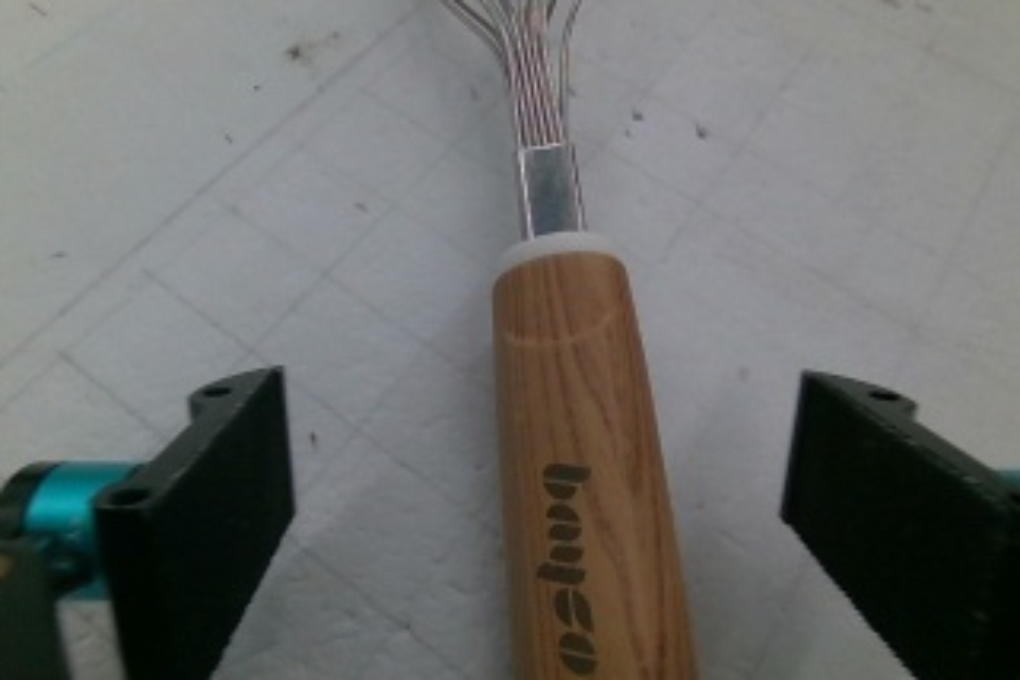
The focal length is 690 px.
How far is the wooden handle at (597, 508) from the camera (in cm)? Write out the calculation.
True span ≈ 2.2 cm
Edge pixels: (505, 519), (670, 501)
Span in pixels = √((670 − 505)² + (519 − 501)²) = 166 px
Distance from the camera = focal length × true span / span in pixels = 690 × 2.2 / 166 = 9.1 cm
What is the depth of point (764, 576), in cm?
11.0
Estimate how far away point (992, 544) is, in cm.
6.2
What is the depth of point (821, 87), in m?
0.159
